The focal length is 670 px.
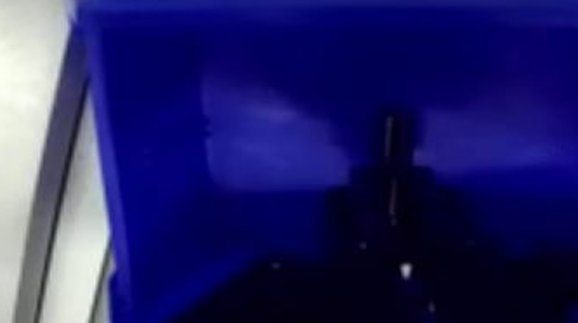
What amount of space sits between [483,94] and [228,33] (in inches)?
3.08

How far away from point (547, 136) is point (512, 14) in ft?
0.292

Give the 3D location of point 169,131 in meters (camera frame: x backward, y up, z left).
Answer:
(-0.192, 0.009, 0.035)

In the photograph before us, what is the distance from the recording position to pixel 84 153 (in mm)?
214

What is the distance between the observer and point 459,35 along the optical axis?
0.187m

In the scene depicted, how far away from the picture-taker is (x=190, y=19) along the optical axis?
125 millimetres

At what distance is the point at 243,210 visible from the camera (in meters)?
0.214

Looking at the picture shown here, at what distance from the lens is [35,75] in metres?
0.191

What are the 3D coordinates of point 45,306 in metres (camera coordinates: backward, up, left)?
(-0.238, -0.056, 0.092)

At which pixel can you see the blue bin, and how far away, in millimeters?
(233, 125), 204 millimeters

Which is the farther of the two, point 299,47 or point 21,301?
point 21,301

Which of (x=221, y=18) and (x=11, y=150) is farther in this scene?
(x=11, y=150)

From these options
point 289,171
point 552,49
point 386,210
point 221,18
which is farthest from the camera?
point 289,171

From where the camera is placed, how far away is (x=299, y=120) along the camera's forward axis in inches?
7.95

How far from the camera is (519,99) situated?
0.637 feet

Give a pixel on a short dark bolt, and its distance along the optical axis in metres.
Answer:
(394,151), 0.173 metres

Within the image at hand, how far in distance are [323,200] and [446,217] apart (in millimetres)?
66

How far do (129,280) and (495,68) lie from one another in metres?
0.123

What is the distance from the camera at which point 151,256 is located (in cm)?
19.1
